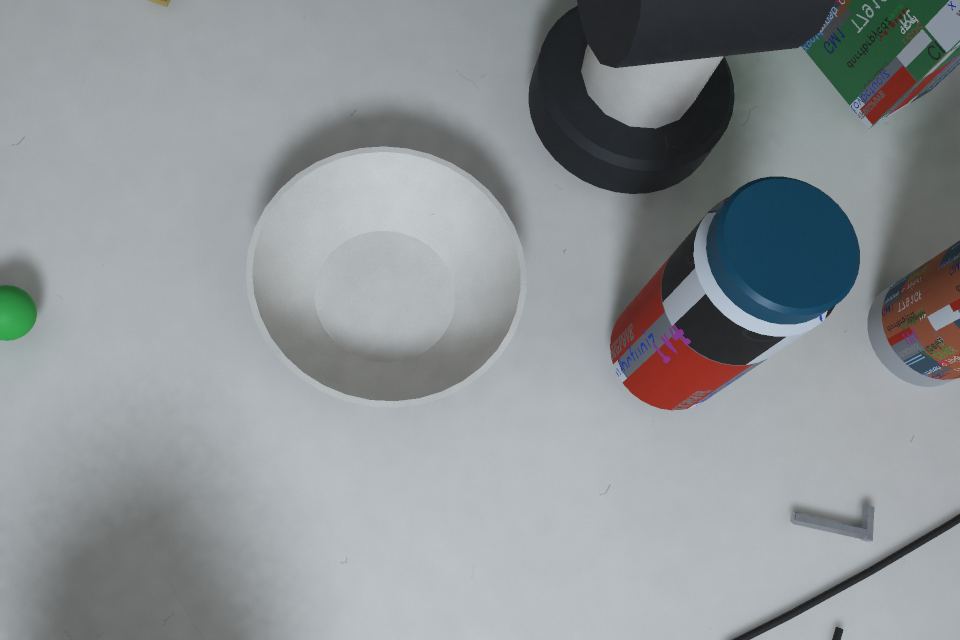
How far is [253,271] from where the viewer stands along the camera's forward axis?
17.65 inches

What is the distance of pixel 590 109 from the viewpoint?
50.4cm

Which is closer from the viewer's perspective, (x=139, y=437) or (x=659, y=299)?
(x=659, y=299)

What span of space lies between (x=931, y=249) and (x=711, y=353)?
0.221m

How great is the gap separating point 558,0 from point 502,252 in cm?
18.0

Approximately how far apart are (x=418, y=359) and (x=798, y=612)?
0.725 ft

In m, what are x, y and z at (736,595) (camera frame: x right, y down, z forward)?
(0.124, 0.134, 0.468)

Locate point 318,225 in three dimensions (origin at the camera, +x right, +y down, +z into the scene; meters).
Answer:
(-0.081, -0.047, 0.485)

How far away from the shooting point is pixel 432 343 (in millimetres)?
483

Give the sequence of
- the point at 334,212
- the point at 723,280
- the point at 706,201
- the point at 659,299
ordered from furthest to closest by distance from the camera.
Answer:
the point at 706,201, the point at 334,212, the point at 659,299, the point at 723,280

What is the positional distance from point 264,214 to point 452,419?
0.440 feet

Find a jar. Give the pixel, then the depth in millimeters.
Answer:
(736, 292), 361 millimeters

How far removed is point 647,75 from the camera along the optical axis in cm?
46.3

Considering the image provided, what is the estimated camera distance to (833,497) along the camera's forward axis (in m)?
0.492

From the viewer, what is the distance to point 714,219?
37.3 cm

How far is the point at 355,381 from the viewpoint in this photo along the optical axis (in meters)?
0.458

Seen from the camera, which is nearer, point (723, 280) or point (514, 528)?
point (723, 280)

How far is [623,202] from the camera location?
0.529 metres
